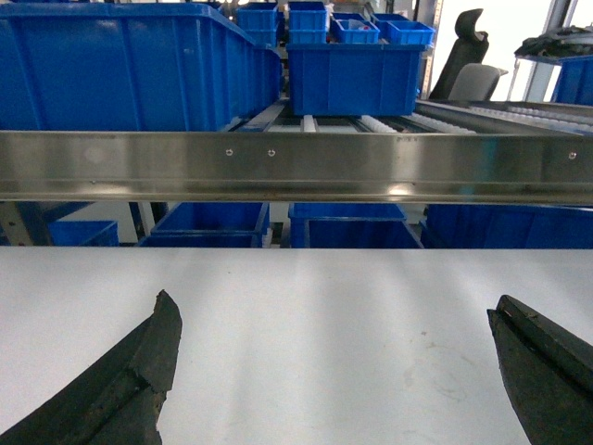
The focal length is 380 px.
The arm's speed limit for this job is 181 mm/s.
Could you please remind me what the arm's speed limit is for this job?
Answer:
181 mm/s
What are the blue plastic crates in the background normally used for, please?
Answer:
Storing and carrying items
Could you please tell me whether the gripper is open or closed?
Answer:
Open
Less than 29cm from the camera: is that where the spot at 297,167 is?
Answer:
No.
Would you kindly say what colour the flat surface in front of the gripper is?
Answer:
The flat surface in front of the gripper is white.
